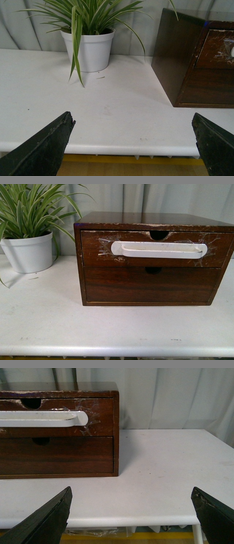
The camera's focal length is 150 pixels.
sideways offset the drawer at [102, 408] vs gripper
(A) right by 39 mm
(B) left by 39 mm
B
Along the direction of approach, how far does the drawer at [102, 408] lie ahead of the tips?
(A) 1087 mm
(B) 230 mm
(C) 500 mm
B
In the wrist cam, what up/down offset separates the end effector's pointing axis from the drawer at [102, 408]?
Up by 8 mm.
